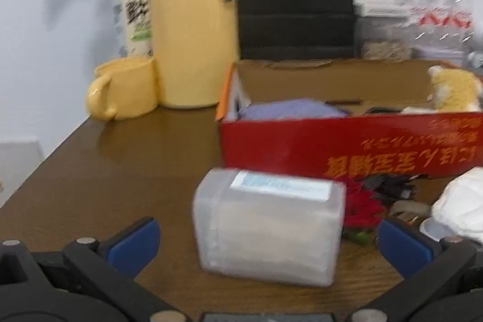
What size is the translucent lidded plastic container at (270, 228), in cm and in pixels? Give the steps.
Actual span ~ 8.5 cm
Edges: (192, 218), (340, 236)
Apparent span = sqrt((340 - 192)**2 + (236 - 218)**2) = 149 px
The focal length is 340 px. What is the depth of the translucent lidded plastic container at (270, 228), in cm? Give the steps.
Depth = focal length * actual span / apparent span = 340 * 8.5 / 149 = 19.4 cm
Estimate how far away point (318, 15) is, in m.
0.62
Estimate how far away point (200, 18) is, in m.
0.47
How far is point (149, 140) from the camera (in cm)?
42.1
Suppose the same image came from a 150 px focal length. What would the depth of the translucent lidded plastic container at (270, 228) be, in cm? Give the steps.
Depth = focal length * actual span / apparent span = 150 * 8.5 / 149 = 8.6 cm
